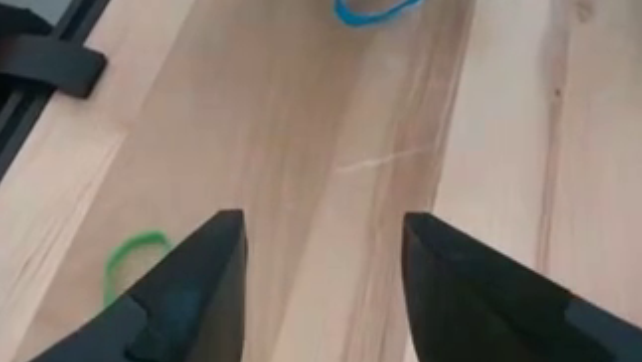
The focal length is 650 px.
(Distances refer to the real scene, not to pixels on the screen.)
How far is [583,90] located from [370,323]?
0.15 metres

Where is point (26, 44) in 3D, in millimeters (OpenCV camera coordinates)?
(-143, -66, 298)

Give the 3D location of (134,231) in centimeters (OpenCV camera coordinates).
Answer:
(-7.8, 2.1, 26.4)

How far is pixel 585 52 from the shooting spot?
1.048 ft

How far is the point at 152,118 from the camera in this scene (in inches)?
11.45

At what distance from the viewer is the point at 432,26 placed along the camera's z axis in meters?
0.32

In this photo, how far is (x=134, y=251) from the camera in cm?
25.9

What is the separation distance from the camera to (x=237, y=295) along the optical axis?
0.299 feet

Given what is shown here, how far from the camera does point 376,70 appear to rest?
309 millimetres

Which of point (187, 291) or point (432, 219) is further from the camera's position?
point (432, 219)

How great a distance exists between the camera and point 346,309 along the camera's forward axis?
0.25 meters

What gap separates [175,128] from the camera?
289mm

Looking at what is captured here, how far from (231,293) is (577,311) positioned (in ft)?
0.14

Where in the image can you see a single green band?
(132, 257)

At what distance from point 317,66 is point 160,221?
0.11 metres

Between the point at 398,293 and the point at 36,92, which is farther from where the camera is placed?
the point at 36,92

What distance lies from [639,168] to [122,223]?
221 millimetres
